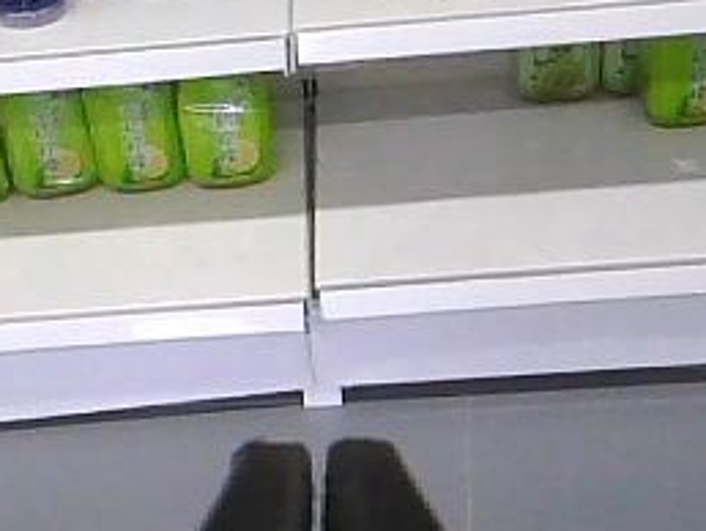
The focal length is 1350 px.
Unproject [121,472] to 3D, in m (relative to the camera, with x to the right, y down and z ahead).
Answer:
(-0.230, 0.206, 1.354)

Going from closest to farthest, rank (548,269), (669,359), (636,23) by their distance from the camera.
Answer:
(636,23) → (548,269) → (669,359)

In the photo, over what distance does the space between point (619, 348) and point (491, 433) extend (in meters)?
0.156

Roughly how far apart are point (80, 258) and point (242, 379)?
20.3cm

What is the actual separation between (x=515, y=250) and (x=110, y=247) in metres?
0.408

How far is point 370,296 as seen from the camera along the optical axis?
1.292 m

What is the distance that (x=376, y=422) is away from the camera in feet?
4.507

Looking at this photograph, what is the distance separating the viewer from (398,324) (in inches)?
52.46

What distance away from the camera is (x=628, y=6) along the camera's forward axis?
1146 millimetres

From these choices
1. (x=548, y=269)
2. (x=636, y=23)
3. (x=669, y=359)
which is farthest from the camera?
(x=669, y=359)

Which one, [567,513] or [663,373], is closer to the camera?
[567,513]

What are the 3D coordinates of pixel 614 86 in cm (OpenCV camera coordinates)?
(28.5, -19.6, 148.0)

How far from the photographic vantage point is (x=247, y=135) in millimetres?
1383

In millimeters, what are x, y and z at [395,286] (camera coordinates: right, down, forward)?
(40, 20, 1296)

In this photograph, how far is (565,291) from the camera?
1.281 meters

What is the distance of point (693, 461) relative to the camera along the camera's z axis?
1.341m

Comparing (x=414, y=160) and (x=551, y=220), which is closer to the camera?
(x=551, y=220)

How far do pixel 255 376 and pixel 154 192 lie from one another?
0.740ft

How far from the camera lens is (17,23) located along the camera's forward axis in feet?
3.947

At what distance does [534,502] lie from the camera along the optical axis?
1.313m

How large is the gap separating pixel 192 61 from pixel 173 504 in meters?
0.438

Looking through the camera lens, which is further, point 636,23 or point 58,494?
point 58,494

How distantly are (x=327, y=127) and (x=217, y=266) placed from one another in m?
0.235
